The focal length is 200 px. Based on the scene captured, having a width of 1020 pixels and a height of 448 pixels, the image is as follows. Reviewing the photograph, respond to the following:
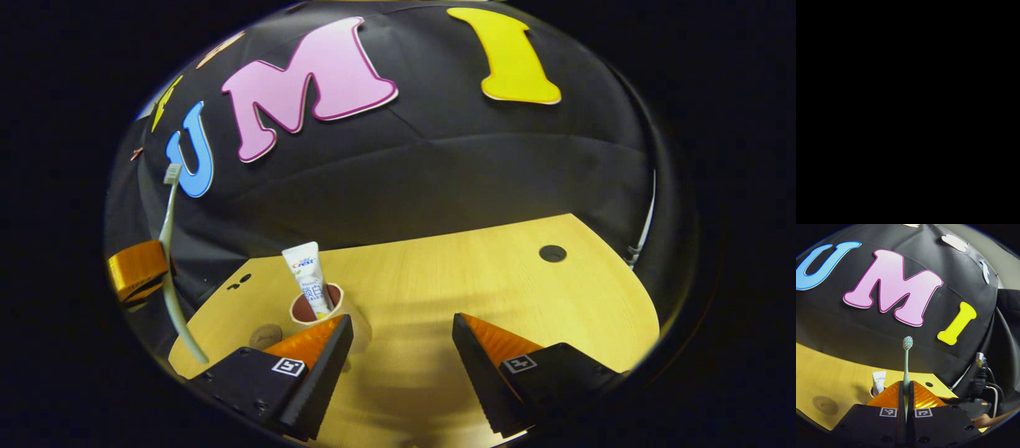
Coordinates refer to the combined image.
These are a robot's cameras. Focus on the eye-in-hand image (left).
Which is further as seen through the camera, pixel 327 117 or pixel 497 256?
pixel 497 256

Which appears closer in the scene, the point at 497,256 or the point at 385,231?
the point at 497,256

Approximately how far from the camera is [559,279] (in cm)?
22.1

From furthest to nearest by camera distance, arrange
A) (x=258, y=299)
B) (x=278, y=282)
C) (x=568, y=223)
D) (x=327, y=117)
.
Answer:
(x=278, y=282) > (x=258, y=299) > (x=568, y=223) > (x=327, y=117)

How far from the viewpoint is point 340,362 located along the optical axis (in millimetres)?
96

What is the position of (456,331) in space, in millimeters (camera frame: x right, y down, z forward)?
(43, 85, 126)

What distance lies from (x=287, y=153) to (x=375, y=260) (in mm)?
317

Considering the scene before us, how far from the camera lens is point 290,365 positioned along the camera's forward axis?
2.40 inches

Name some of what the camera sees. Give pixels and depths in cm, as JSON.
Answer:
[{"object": "tan ceramic cup", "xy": [357, 327], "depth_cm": 21.7}, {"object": "yellow wood-grain desk", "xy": [497, 280], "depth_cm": 27.5}]

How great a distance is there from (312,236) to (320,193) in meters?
0.162

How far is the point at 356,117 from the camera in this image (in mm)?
281

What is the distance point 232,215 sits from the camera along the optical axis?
0.458 meters

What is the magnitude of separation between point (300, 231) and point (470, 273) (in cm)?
41.9

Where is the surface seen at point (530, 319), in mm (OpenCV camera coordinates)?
(166, 129, 188)

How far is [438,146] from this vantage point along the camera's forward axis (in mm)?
310

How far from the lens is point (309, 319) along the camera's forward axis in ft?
0.726

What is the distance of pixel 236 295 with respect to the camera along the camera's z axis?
42.0cm

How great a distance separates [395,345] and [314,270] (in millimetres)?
152
